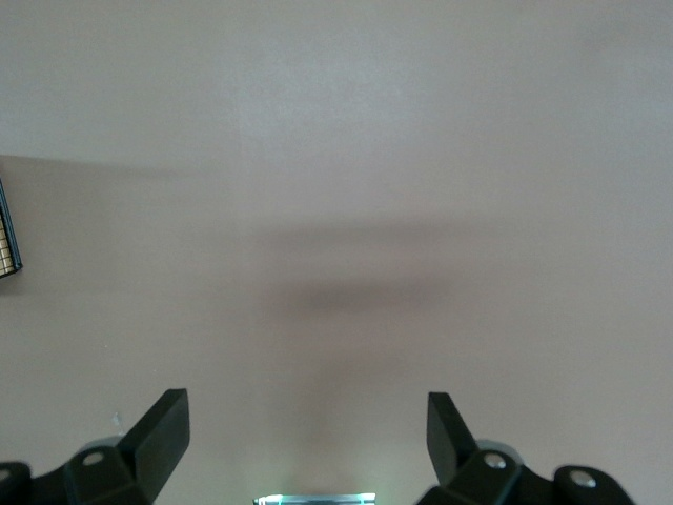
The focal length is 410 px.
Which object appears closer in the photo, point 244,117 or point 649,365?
point 244,117

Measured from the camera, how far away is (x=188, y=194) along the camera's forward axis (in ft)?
1.75

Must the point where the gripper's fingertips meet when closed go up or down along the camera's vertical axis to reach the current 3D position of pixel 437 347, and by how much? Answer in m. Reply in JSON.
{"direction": "down", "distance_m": 0.076}

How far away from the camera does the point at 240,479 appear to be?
64.7cm

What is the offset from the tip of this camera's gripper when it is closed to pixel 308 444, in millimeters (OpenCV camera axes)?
(-37, 236, 466)

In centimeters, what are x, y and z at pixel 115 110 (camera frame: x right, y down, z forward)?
(-28.2, -18.0, 50.7)

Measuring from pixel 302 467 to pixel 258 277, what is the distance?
321mm

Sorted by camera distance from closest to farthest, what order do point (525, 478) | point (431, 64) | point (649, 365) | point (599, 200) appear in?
point (525, 478) → point (431, 64) → point (599, 200) → point (649, 365)

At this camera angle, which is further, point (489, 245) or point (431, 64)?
point (489, 245)

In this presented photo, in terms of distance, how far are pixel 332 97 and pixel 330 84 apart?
0.049ft

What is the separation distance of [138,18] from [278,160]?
0.761ft

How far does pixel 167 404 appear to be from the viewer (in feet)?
0.45

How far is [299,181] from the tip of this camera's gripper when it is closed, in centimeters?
39.8

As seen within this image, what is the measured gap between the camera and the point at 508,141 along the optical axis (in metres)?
0.52

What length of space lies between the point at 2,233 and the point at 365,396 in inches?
21.53

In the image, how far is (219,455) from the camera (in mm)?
636

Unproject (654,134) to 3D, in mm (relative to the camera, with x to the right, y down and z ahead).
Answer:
(402, -153, 514)

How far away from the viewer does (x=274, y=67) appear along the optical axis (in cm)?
49.4

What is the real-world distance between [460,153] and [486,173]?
44mm

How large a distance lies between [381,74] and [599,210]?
341mm

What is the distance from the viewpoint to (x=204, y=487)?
65.1 centimetres

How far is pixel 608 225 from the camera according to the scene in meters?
0.54

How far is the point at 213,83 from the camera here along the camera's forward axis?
49.9 centimetres

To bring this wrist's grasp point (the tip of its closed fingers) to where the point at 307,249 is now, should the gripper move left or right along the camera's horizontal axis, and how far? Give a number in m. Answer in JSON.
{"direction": "left", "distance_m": 0.032}

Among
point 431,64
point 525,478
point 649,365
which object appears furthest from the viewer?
point 649,365

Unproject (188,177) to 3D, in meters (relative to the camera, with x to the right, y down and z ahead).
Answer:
(-0.196, -0.100, 0.528)

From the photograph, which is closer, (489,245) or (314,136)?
(314,136)
